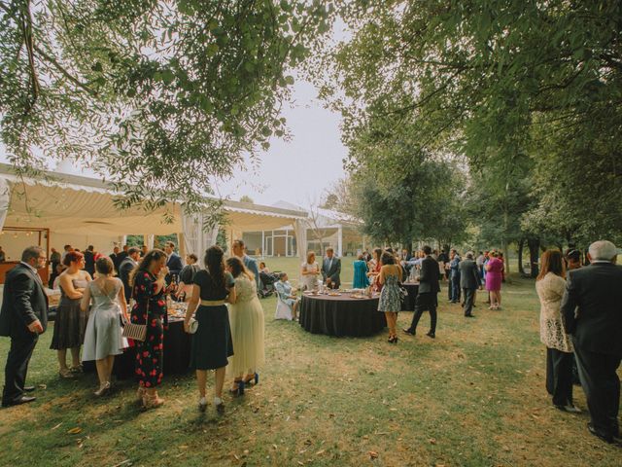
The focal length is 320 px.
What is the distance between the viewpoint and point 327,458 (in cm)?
284

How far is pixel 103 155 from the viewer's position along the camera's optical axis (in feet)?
11.0

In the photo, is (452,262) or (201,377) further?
(452,262)

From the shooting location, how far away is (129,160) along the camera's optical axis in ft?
10.5

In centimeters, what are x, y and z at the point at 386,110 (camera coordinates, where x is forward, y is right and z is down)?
(577, 136, -221)

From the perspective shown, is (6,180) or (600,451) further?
(6,180)

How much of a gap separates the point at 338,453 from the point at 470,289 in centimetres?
714

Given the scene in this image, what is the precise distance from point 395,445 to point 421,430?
400 millimetres

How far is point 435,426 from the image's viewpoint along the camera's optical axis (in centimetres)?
332

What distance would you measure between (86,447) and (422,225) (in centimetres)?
1522

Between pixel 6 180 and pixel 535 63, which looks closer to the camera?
pixel 535 63

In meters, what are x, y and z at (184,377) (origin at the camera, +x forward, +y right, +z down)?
(4.54, -1.80, 2.04)

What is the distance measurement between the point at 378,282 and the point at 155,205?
4.82 metres

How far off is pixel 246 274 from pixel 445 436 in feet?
9.16

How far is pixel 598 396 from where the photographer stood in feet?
10.0

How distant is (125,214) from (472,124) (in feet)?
35.8

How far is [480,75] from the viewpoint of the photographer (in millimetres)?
4441

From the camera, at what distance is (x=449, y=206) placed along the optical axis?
17.0 meters

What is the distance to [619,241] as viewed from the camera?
660 inches

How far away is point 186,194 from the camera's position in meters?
3.76

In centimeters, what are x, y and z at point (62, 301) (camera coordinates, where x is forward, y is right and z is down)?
(436, -338, 92)

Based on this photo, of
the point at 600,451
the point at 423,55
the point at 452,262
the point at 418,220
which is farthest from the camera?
the point at 418,220

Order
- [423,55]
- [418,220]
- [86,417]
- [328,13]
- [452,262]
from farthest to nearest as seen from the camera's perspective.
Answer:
[418,220], [452,262], [423,55], [86,417], [328,13]
